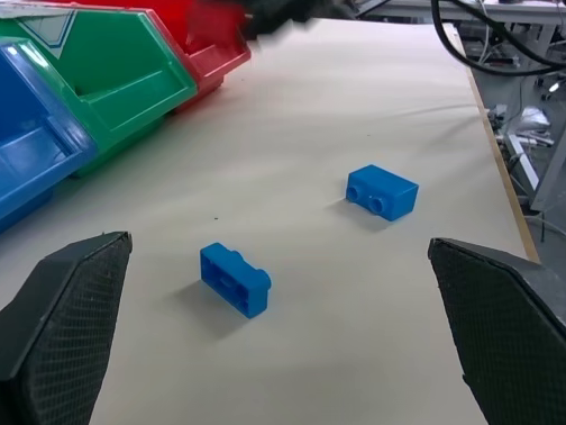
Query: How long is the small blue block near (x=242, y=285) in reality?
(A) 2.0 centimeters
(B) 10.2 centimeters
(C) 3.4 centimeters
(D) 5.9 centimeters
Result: C
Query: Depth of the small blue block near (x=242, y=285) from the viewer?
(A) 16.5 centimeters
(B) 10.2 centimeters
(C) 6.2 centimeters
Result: A
